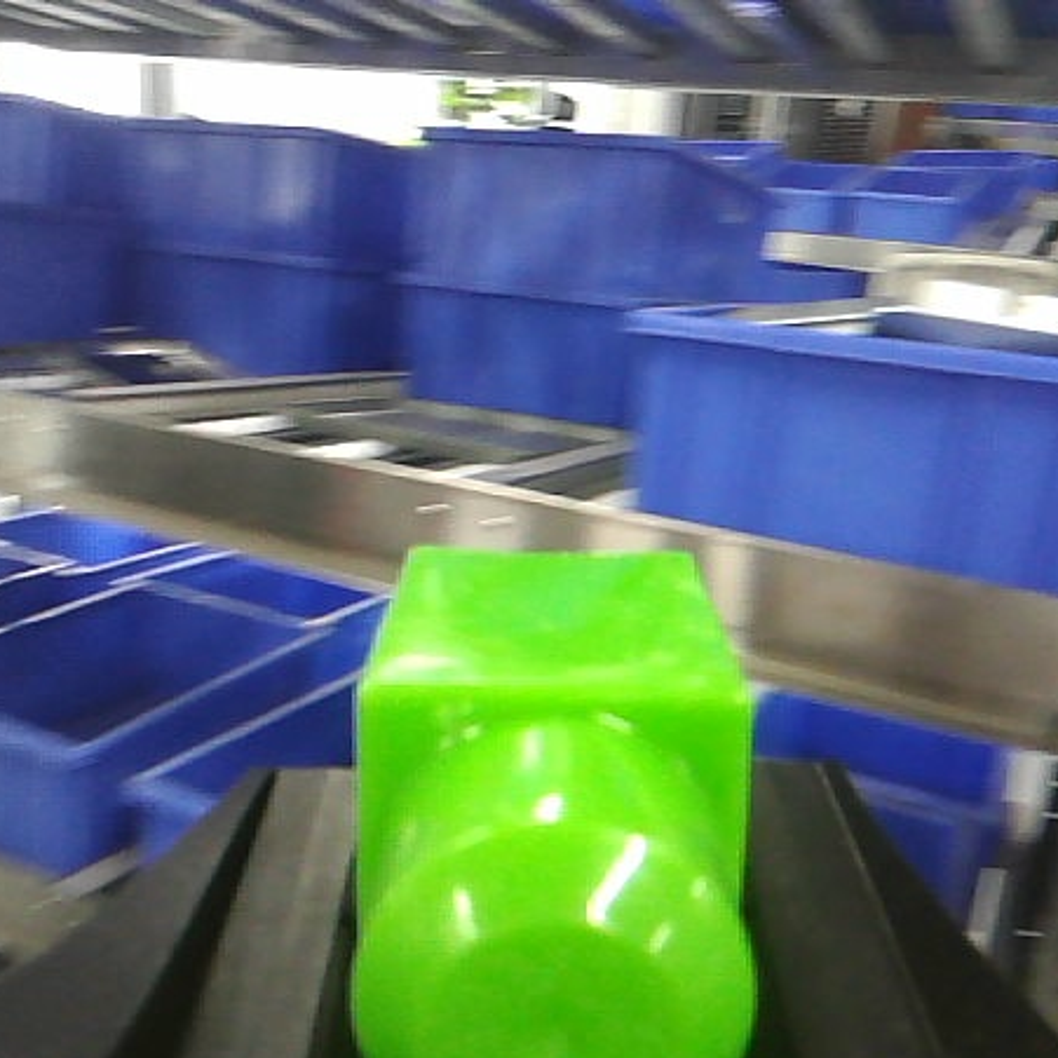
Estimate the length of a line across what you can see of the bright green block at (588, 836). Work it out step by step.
Actual span ~ 3.2 cm
Endpoints: (357, 836), (747, 836)
Span in pixels = 747 - 357 = 390 px
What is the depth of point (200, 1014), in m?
0.09
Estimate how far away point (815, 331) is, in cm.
81.8
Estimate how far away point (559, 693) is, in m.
0.09
